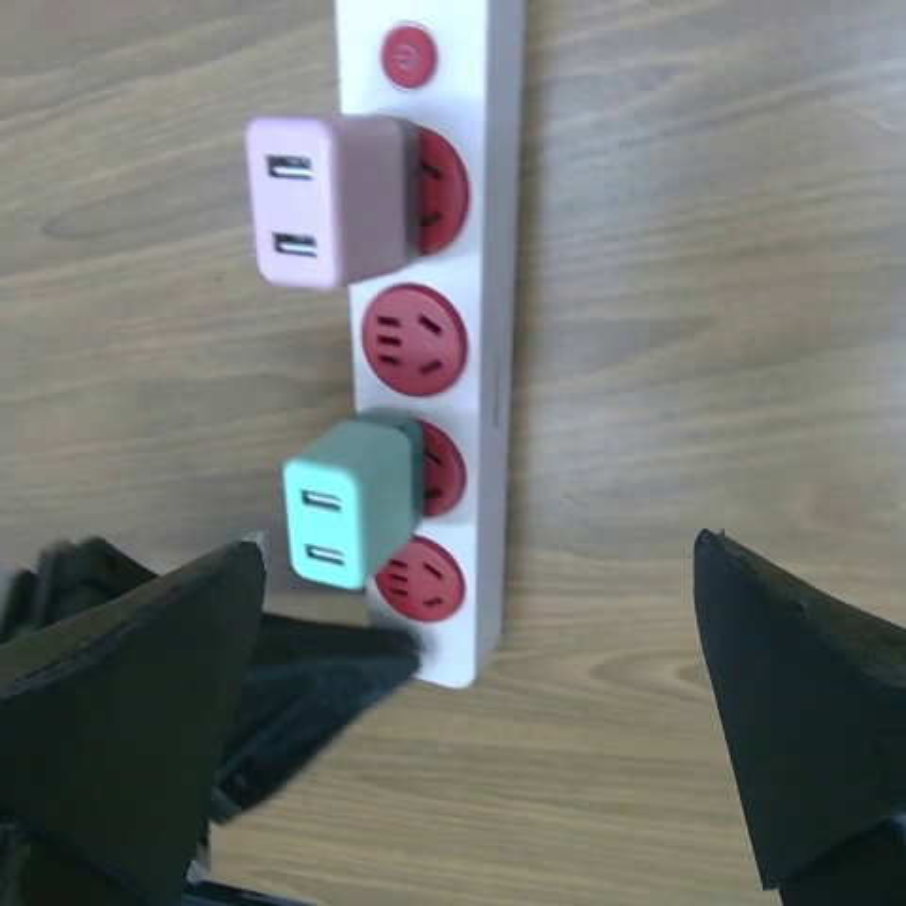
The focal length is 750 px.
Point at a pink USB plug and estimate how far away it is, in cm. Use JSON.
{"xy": [333, 180], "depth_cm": 17.4}
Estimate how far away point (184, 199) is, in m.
0.28
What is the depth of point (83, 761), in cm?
8.8
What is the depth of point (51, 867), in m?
0.08
